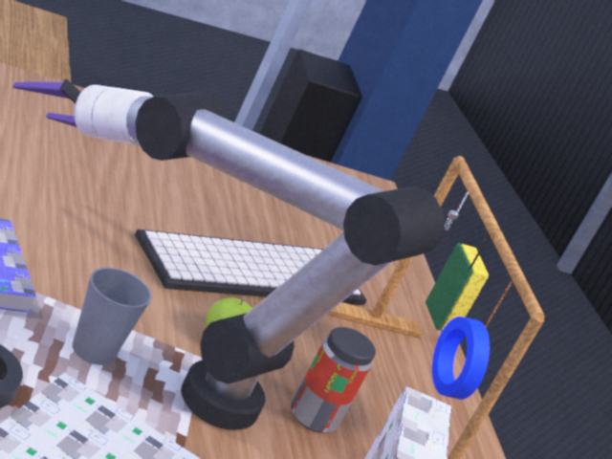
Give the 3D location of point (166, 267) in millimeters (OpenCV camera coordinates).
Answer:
(-201, 55, 2234)

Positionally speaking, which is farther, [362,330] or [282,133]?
[282,133]

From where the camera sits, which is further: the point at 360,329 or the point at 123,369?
the point at 360,329

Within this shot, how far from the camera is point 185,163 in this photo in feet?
8.435

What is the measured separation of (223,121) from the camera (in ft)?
6.430

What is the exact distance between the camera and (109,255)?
2.229 m

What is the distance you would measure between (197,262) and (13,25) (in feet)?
7.116

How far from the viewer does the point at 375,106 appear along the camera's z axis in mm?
3673

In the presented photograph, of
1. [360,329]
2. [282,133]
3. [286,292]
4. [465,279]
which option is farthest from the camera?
[282,133]

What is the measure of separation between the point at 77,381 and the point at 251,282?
1.384ft

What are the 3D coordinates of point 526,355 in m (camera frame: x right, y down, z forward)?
(0.639, 0.365, 4.478)

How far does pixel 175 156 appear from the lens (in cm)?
197.9

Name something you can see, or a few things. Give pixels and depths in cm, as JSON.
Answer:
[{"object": "keyboard", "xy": [225, 264], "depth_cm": 231.0}, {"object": "sponge", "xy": [456, 286], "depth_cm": 215.6}]

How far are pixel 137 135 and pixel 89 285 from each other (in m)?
0.207

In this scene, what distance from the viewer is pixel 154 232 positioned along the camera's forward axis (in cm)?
230.2

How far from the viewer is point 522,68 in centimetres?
558.1

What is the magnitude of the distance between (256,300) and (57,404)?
1.565 ft

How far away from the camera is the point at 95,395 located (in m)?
1.938
